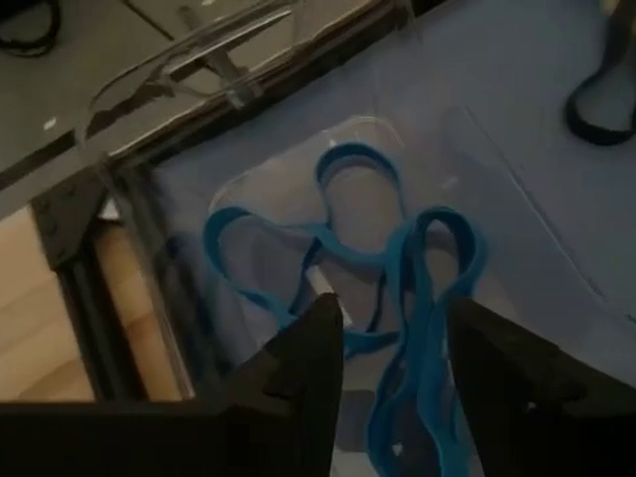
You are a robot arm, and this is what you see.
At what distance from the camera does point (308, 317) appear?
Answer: 9.0 cm
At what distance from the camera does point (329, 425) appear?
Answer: 8.8 cm
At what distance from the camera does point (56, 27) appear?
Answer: 173.8 cm
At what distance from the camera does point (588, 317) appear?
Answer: 22.4 cm
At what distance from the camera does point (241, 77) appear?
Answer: 31.0 cm
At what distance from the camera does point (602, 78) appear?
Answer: 26.4 cm
